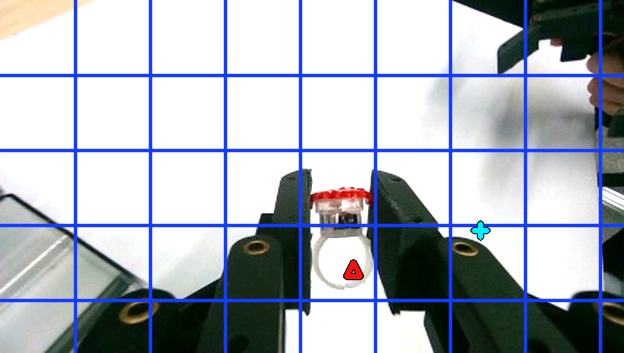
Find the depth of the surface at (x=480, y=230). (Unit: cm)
Estimated at 24.2 cm.
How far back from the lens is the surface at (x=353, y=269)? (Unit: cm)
Around 20.8 cm.
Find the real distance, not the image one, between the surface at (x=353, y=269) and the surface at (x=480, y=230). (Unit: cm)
About 10.8 cm apart.
